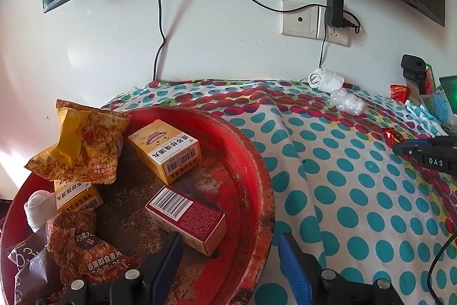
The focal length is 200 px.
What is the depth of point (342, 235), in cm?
15.8
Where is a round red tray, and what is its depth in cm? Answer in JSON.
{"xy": [214, 289], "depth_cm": 13.2}
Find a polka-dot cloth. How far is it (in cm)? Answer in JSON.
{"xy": [374, 215], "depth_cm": 16.8}
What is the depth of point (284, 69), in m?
0.403
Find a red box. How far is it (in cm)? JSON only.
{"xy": [201, 224], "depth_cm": 13.9}
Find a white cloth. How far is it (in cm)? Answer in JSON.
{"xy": [322, 79], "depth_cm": 35.3}
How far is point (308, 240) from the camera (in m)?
0.145
